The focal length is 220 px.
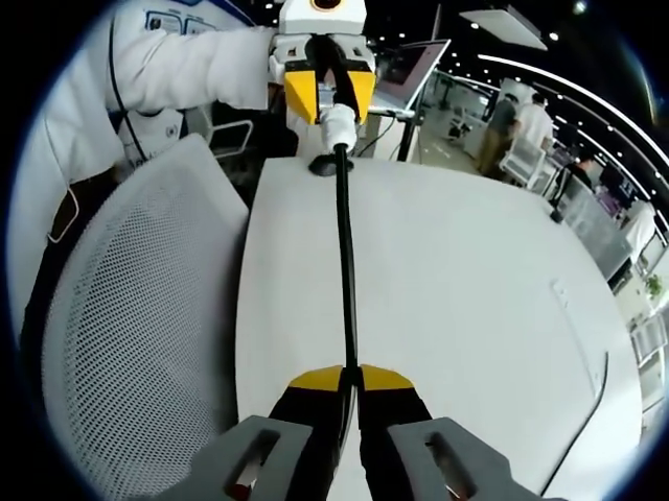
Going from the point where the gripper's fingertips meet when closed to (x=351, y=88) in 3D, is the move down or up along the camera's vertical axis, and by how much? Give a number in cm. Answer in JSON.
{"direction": "up", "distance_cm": 17.5}

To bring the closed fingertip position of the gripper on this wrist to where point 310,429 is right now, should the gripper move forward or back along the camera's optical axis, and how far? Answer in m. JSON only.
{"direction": "back", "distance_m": 0.073}

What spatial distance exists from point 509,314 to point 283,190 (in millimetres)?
441

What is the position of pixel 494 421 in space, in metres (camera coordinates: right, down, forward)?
(0.174, 0.186, 0.158)

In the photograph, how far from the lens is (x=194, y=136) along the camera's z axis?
0.703 feet

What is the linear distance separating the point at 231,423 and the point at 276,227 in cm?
27.0

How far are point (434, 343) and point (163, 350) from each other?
279mm

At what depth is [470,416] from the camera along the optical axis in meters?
0.17

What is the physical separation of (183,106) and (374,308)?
1.252 ft

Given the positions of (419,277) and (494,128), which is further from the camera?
(494,128)

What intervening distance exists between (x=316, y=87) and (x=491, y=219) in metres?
0.49

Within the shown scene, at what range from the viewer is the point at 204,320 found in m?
0.20

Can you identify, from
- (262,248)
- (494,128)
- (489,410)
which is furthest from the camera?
(494,128)

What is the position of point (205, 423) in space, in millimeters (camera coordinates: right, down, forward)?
(-127, 150, 130)

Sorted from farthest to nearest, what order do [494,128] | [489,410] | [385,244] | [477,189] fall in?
[494,128] > [477,189] > [385,244] > [489,410]

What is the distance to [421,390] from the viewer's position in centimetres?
18.8

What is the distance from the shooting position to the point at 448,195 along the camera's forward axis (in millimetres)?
466

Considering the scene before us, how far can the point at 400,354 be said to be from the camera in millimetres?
215

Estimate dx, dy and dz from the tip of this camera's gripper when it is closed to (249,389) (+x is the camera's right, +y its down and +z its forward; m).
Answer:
(-0.094, 0.061, 0.044)

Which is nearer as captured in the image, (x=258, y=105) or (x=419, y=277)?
(x=258, y=105)

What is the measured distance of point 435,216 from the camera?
0.40 meters

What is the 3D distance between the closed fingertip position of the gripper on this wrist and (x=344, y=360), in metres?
0.09

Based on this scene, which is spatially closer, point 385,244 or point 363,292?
point 363,292

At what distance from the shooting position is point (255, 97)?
0.658 ft

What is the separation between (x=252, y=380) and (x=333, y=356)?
85mm

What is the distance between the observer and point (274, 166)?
451 millimetres

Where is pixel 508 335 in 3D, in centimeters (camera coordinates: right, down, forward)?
(23.3, 10.7, 23.7)
